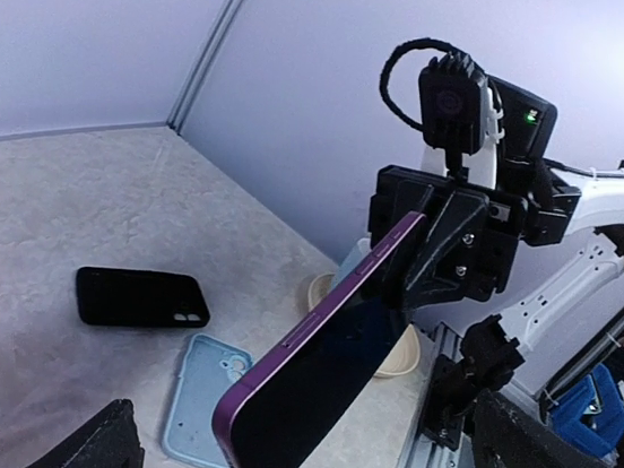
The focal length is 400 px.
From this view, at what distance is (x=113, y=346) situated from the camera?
350 mm

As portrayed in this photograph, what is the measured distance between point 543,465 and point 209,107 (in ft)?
2.96

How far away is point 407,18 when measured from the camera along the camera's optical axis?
25.16 inches

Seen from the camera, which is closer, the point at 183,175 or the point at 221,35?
the point at 183,175

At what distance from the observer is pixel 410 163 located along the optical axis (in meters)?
0.71

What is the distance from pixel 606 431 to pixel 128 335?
900mm

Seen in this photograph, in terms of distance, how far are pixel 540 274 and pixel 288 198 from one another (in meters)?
0.53

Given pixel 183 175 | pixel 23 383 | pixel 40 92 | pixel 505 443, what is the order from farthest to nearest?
pixel 183 175 → pixel 40 92 → pixel 23 383 → pixel 505 443

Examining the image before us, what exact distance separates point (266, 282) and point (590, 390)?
2.155 feet

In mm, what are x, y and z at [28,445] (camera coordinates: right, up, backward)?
(-219, -167, -225)

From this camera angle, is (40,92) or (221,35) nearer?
(40,92)

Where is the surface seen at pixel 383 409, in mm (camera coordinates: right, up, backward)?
(94, -229, -483)

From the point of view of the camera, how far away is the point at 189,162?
739mm

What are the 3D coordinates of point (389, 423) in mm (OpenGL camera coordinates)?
(100, -241, -465)

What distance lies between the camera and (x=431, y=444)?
46.8 cm

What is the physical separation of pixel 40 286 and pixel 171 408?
0.19 m

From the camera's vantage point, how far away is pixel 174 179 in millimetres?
660

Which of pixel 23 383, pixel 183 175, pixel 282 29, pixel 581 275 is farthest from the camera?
pixel 282 29

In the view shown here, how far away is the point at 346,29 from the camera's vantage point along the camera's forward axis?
0.69 meters

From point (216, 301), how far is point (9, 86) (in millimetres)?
457

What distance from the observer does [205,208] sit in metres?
0.64

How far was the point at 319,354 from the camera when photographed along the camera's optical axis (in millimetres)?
132

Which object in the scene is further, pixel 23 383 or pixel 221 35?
pixel 221 35
